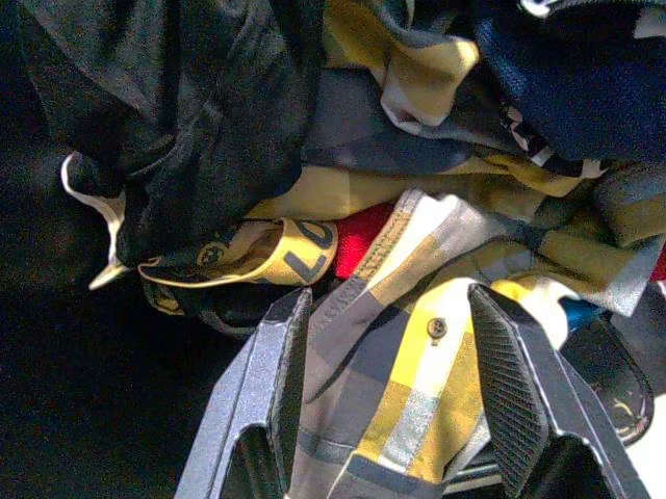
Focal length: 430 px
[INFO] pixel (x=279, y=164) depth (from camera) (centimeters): 16
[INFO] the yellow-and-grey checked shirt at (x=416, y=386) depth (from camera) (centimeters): 18
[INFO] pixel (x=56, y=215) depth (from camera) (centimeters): 27
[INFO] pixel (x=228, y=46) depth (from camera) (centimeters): 13
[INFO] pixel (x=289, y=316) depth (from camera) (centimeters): 9
